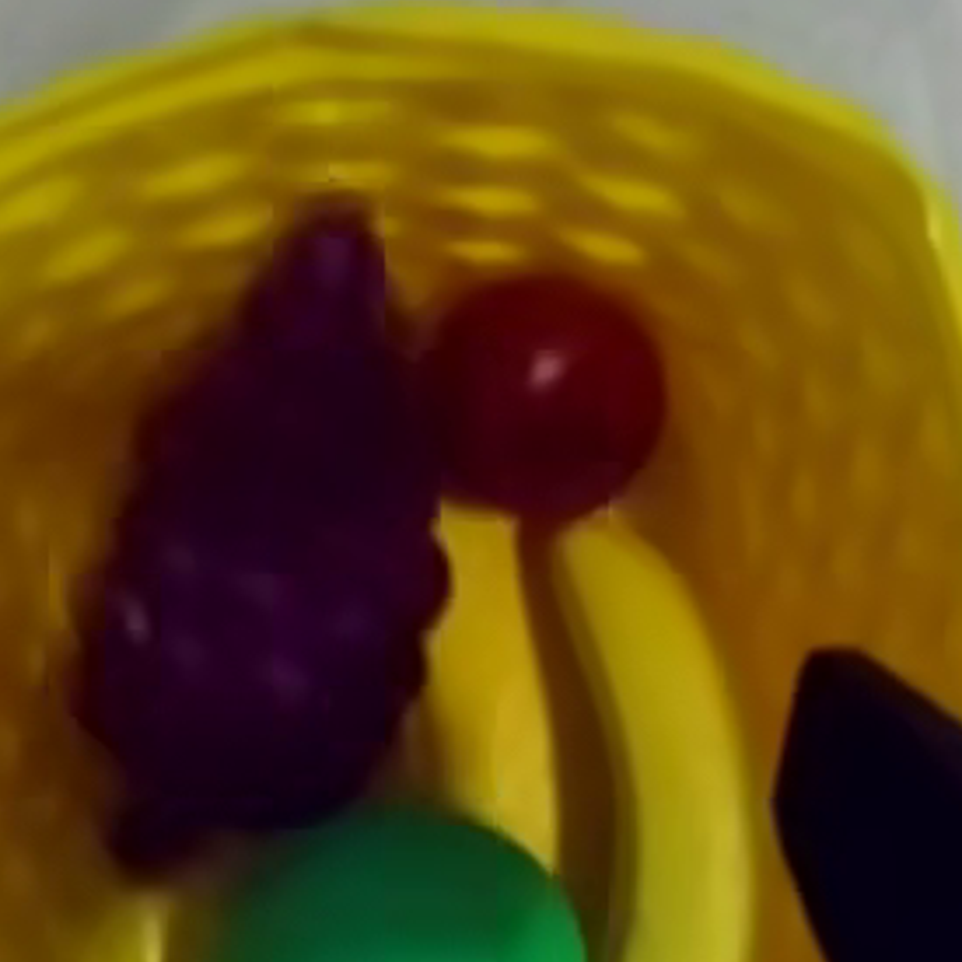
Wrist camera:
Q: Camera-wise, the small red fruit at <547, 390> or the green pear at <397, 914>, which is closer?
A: The green pear is closer.
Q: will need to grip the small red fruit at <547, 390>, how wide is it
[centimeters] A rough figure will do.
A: Around 5 centimeters across.
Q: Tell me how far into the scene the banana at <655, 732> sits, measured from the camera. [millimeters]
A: I'd estimate 257 millimeters.
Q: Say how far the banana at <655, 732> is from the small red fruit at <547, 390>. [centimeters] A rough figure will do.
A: 7 centimeters or so.
